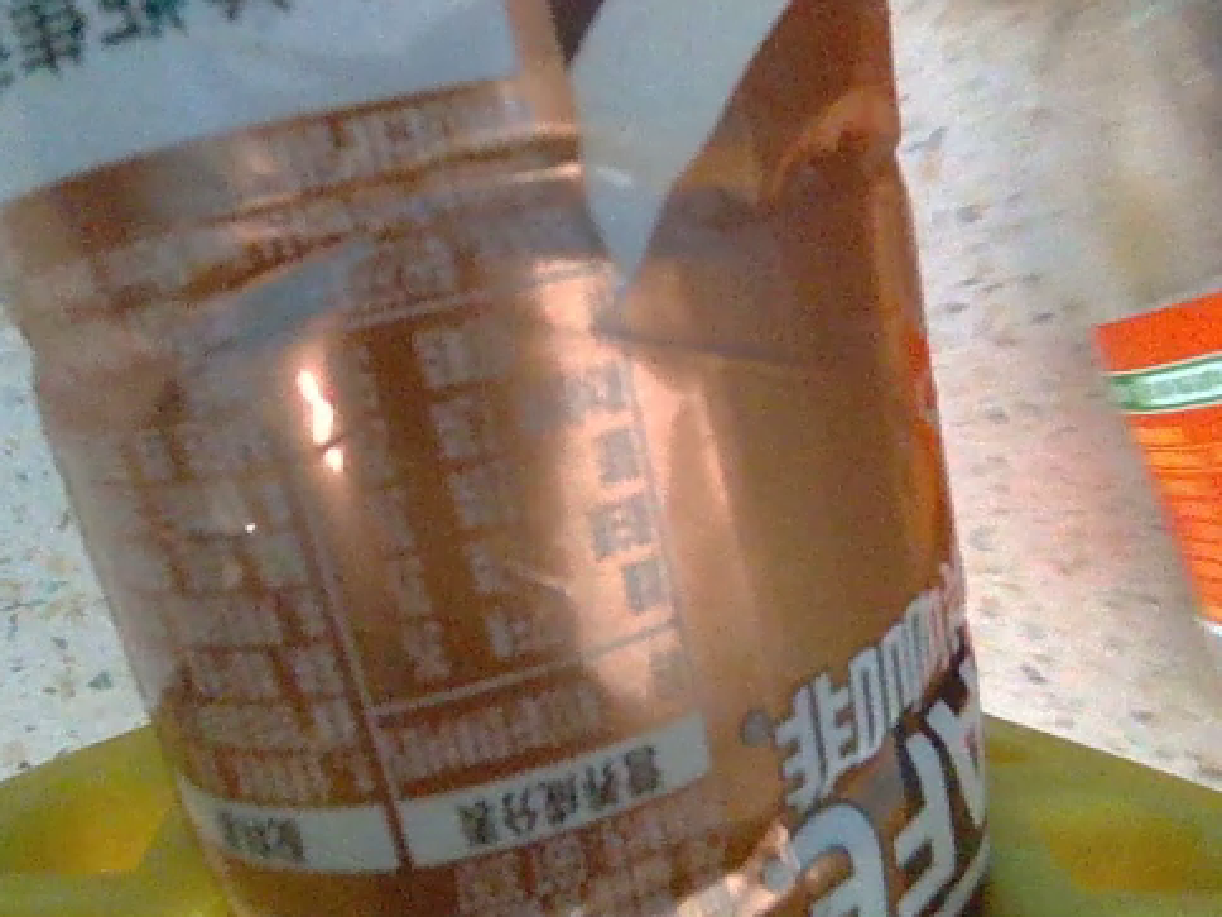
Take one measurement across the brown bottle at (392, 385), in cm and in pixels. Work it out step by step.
Real span ≈ 5.3 cm
Edge pixels: (49, 432), (920, 315)
Span in the image = √((920 − 49)² + (432 − 315)²) = 879 px
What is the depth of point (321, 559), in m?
0.050
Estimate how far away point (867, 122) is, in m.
0.060
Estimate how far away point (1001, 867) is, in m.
0.063
